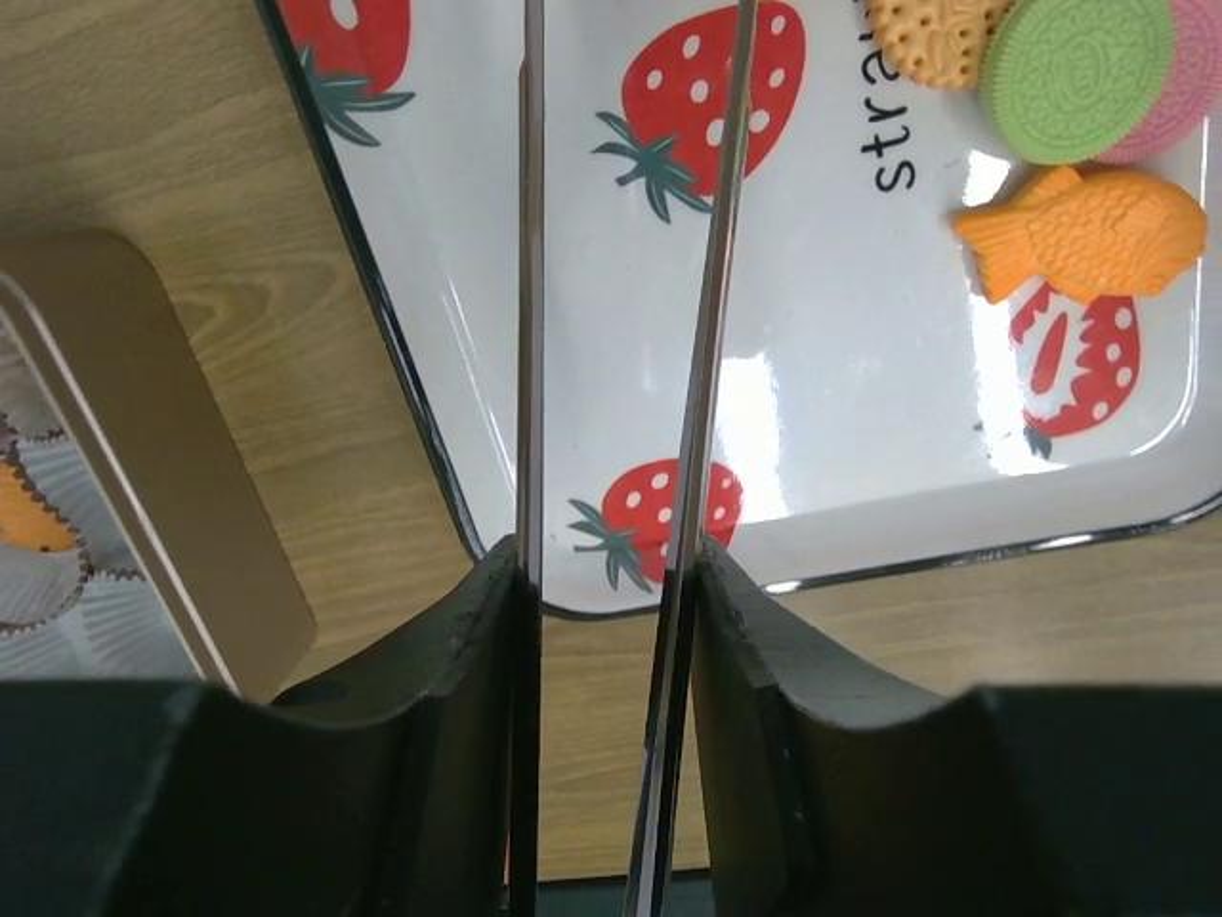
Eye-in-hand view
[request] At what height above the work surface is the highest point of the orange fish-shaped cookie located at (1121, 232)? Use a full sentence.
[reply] The top of the orange fish-shaped cookie located at (1121, 232) is 0.9 in above the work surface.
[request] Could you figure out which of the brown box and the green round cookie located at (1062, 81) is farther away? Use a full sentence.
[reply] Between the brown box and the green round cookie located at (1062, 81), the one lying at greater depth is the brown box.
